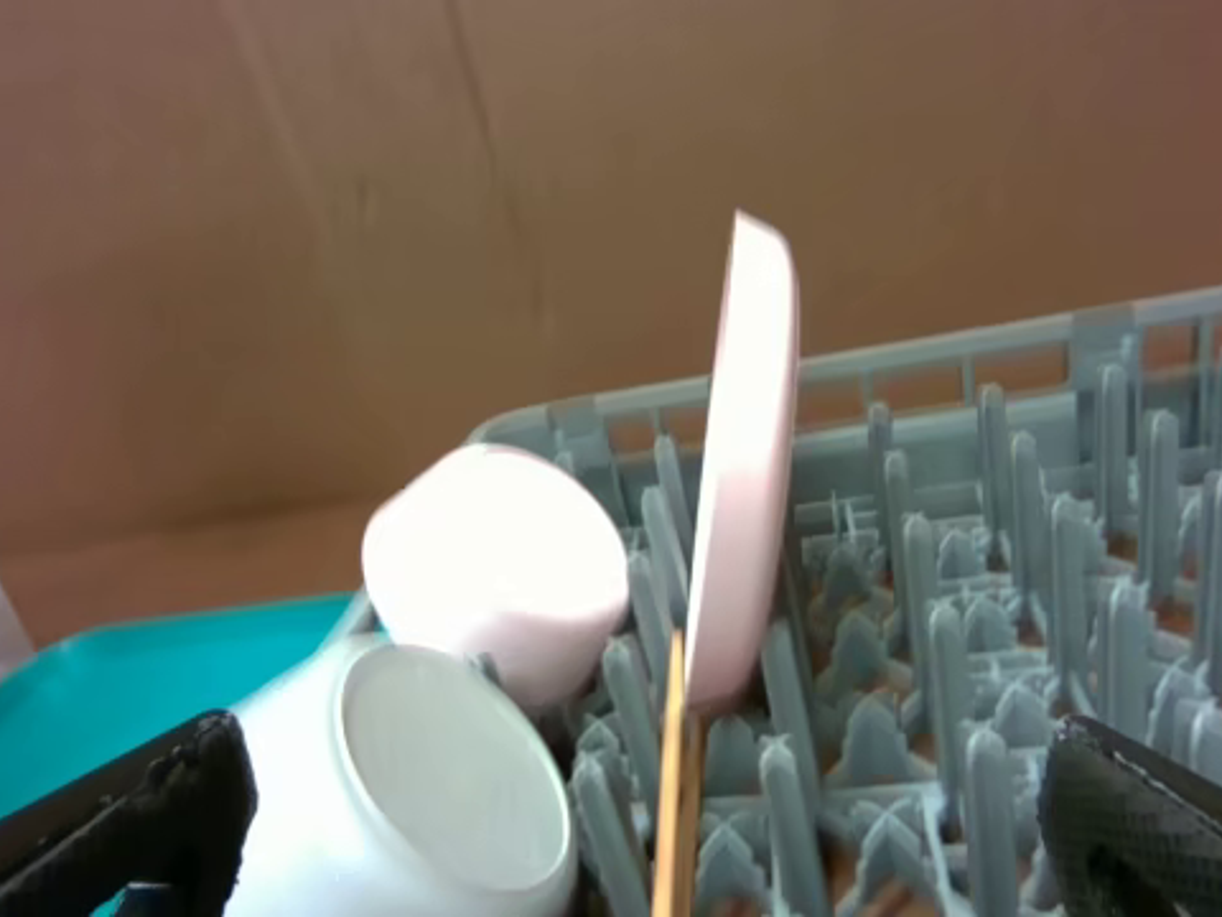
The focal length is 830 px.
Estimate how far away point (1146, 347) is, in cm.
41.1
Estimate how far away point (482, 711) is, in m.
0.259
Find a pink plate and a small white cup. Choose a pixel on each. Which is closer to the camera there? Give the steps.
Pink plate: pixel (754, 373), depth ≈ 23.9 cm
Small white cup: pixel (492, 556), depth ≈ 33.1 cm
Comparison: 23.9 < 33.1
Answer: pink plate
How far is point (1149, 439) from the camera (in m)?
0.340
